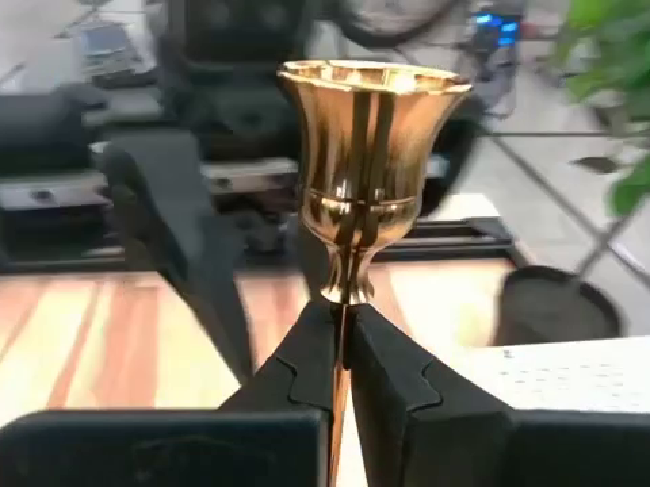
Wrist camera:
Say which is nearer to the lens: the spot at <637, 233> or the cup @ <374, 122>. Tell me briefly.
The cup @ <374, 122>, it seems.
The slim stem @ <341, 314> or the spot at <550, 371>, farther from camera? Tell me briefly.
the spot at <550, 371>
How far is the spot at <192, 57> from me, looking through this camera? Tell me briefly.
I'd estimate 144 millimetres.
